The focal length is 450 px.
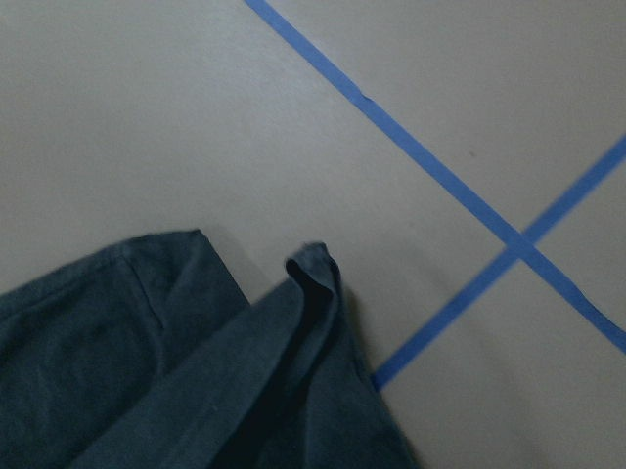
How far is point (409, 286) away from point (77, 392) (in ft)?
0.722

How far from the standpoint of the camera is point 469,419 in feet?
0.825

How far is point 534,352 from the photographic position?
9.85 inches

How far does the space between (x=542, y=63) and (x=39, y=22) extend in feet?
1.151

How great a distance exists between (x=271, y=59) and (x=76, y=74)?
0.471 feet

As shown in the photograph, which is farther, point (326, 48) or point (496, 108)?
point (326, 48)

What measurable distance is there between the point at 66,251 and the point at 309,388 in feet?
0.621

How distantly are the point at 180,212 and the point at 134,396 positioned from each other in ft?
0.387

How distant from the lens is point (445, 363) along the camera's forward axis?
0.257 m

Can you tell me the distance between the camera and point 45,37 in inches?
13.07

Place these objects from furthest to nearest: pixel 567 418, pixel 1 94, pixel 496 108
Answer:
pixel 1 94 → pixel 496 108 → pixel 567 418

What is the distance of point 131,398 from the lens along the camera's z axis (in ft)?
0.918

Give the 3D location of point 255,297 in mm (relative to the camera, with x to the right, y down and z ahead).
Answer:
(-36, 40, 281)

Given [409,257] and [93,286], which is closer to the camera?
[409,257]

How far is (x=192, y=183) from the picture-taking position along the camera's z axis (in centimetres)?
29.7

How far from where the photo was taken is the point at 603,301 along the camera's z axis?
0.247m

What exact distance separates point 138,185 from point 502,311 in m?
0.242

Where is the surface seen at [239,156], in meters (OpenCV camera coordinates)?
(-0.049, -0.050, 0.294)

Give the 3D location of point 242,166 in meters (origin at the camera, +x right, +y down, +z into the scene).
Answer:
(-0.047, -0.043, 0.293)

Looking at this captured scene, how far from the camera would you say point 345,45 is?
0.292 meters

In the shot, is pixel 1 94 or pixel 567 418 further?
pixel 1 94

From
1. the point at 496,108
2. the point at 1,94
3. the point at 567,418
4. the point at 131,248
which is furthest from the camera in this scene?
the point at 1,94

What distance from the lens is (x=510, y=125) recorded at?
26.7cm
